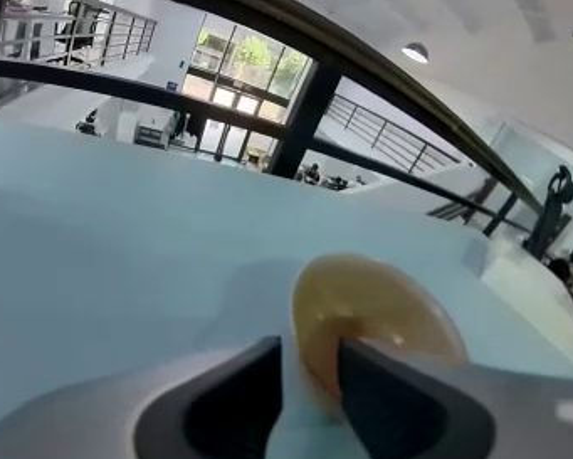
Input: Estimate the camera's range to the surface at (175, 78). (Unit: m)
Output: 6.48
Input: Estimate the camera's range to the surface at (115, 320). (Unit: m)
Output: 0.14
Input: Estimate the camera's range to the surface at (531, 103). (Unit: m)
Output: 3.01
